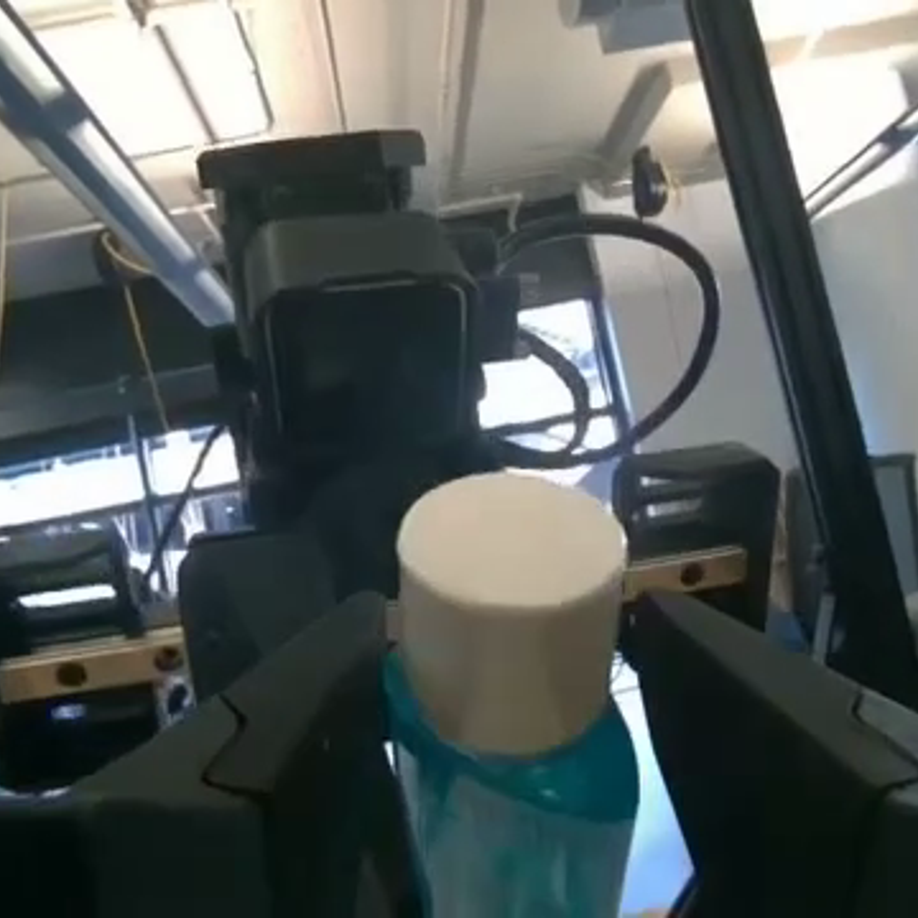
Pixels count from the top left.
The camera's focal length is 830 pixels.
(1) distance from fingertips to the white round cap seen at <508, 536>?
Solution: Approx. 0.029 m
